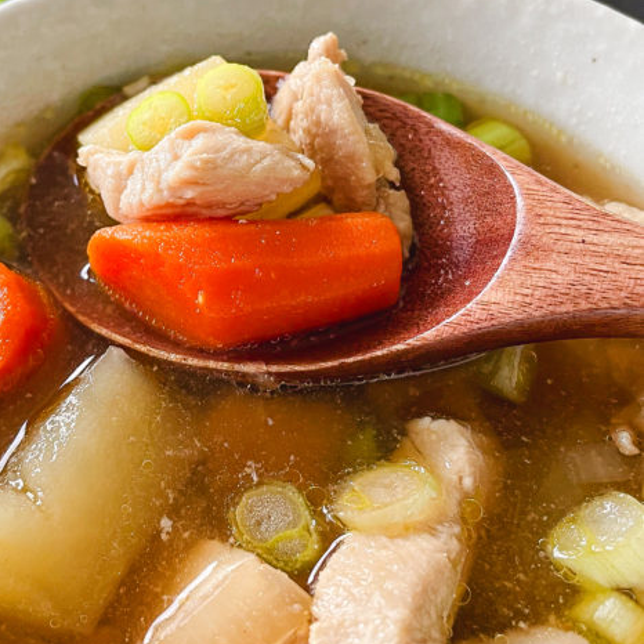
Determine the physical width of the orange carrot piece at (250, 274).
Best guess: 17 millimetres.
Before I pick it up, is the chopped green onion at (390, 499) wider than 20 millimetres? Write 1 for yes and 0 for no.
0
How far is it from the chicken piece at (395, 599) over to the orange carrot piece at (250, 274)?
roughly 49 millimetres
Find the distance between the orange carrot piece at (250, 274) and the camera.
The camera is 226 millimetres from the orange carrot piece at (250, 274).
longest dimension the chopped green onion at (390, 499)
It's 15 millimetres long.
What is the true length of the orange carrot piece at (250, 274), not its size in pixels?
Roughly 42 millimetres.
